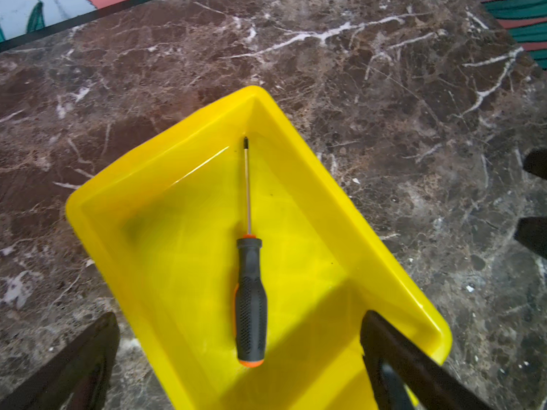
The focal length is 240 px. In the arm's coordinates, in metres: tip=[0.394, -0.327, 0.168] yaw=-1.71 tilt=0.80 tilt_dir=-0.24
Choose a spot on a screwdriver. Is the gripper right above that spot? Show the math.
Screwdriver: pixel (251, 298)
Spot straight below the gripper: (223, 297)
Offset right in the image ~ 0.022 m
Offset up in the image ~ 0.000 m
Image right, in the arm's axes = (cos(yaw), sin(yaw)) = (cos(-1.71), sin(-1.71)) = (-0.139, -0.990)
Image up, in the arm's axes = (-sin(yaw), cos(yaw)) = (0.990, -0.139)
Move = offset right * image right + offset up * image up = 0.022 * (-0.139, -0.990) + 0.000 * (0.990, -0.139) = (-0.003, -0.022) m
Goal = tip + move = (0.394, -0.327) + (-0.003, -0.022) = (0.391, -0.349) m
Length of the move = sqrt((-0.003)**2 + (-0.022)**2) = 0.022 m
Lined up (within 0.02 m)? 0.022 >= 0.02, so no
